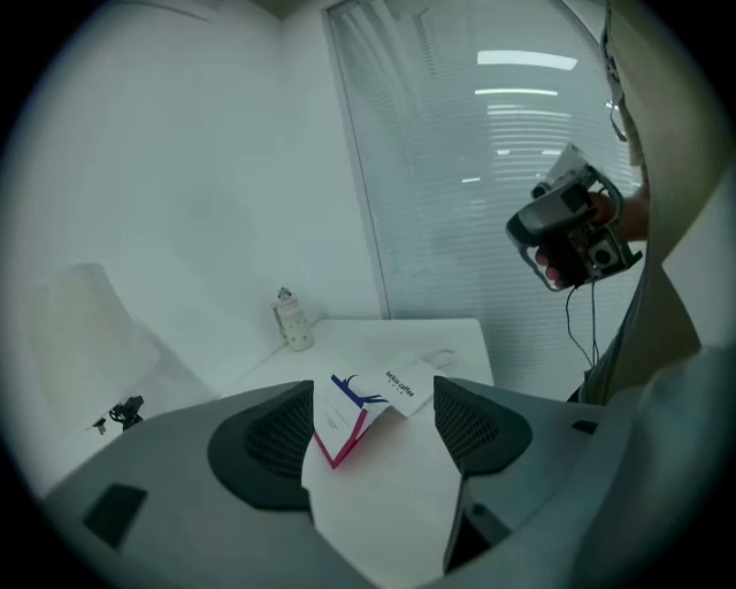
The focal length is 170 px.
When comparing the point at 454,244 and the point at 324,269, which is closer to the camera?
the point at 454,244

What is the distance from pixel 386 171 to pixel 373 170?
0.047 metres

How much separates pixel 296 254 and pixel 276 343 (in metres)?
0.329

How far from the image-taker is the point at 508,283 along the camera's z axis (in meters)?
0.466

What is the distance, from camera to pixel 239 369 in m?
0.405

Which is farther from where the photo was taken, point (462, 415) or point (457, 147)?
point (457, 147)

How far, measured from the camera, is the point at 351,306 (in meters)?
0.683

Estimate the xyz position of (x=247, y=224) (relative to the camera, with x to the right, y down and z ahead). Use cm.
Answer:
(-39.6, -21.2, 45.0)

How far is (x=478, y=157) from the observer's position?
0.382 meters

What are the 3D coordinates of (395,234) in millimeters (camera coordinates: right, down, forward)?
(64, -192, 547)

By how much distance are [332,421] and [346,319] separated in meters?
0.468

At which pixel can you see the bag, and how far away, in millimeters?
(405, 388), 302 millimeters

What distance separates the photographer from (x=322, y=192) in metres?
0.566

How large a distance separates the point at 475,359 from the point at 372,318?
40.8cm

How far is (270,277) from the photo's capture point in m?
0.525

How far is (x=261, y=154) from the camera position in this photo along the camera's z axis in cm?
46.0

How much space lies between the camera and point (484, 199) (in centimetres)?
42.1
